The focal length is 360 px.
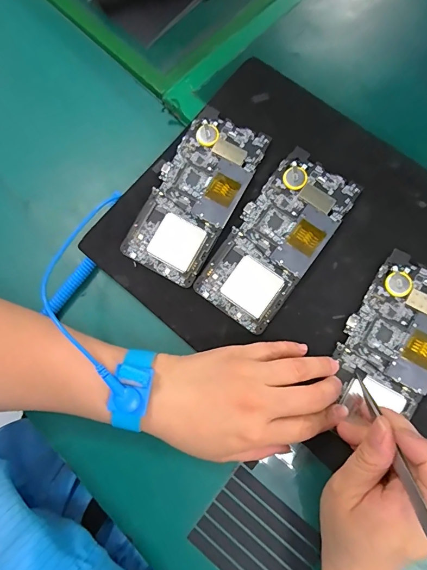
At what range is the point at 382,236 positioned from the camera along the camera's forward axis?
0.304m

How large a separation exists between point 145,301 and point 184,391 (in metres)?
0.099

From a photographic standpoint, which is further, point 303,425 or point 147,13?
point 147,13

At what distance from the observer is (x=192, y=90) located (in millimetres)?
353

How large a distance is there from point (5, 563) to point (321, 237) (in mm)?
297

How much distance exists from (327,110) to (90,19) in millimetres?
270

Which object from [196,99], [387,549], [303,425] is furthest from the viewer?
[196,99]

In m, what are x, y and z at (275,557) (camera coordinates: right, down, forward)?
(0.050, 0.218, 0.285)

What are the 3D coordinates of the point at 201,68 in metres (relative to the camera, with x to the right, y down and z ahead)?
(-0.012, -0.218, 0.358)

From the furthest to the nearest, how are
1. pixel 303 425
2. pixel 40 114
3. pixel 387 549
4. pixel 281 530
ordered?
1. pixel 40 114
2. pixel 281 530
3. pixel 303 425
4. pixel 387 549

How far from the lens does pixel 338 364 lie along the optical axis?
28.9 centimetres

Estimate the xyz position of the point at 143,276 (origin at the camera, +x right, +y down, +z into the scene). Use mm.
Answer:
(-63, -8, 319)

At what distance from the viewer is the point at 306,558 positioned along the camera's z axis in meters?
0.282

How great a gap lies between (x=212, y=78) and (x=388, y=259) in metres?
0.244

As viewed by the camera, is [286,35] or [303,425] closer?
[303,425]

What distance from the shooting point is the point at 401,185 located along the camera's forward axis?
1.005 ft

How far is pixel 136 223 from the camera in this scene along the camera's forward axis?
319 millimetres

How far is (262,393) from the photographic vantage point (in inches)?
9.82

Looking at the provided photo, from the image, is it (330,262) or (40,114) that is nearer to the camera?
(330,262)

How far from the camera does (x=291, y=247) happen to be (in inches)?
12.00

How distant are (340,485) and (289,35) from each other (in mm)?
415

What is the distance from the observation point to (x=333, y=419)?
27.6 cm

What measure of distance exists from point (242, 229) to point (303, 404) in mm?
152
